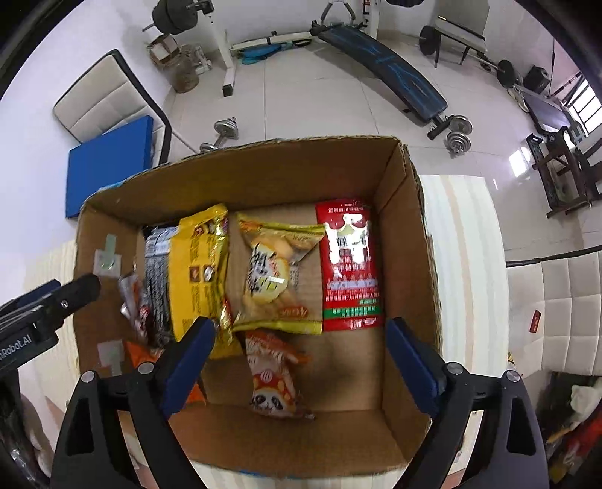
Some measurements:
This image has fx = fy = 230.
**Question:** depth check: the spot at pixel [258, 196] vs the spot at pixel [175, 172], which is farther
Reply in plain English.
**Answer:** Comparing how far the spot at pixel [258, 196] and the spot at pixel [175, 172] are from the camera, the farther is the spot at pixel [258, 196].

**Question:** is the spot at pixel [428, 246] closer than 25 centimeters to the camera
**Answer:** yes

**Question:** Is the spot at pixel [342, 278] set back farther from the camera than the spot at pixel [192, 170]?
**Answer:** yes

